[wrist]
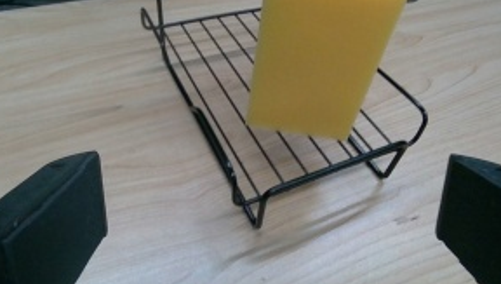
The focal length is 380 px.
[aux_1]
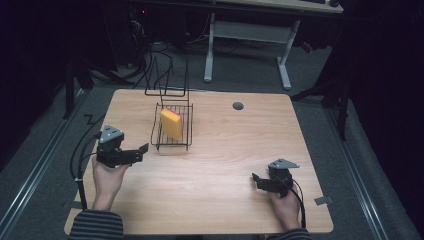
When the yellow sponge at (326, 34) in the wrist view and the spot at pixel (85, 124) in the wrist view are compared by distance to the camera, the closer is the yellow sponge at (326, 34) in the wrist view.
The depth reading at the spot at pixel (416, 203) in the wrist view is 275 mm.
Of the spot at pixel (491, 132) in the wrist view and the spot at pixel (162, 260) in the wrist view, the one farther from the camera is the spot at pixel (491, 132) in the wrist view.
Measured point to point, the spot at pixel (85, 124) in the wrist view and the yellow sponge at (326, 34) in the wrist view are 194 mm apart.
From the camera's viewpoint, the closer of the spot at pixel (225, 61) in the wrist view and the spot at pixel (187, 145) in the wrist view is the spot at pixel (187, 145) in the wrist view.
